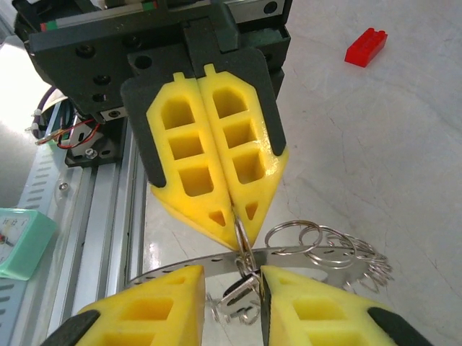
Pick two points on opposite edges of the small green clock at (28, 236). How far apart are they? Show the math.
Real span ~ 6.4 cm
Endpoints: (28, 210), (28, 279)
Apparent span = 279 - 210 = 69 px
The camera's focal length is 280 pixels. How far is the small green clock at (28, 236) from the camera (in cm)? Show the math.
Depth = focal length * real span / apparent span = 280 * 6.4 / 69 = 26.0 cm
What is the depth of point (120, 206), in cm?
30.7
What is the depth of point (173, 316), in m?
0.062
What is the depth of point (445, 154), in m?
0.301
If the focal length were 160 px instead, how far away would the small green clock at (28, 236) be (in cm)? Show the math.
Depth = focal length * real span / apparent span = 160 * 6.4 / 69 = 14.8 cm
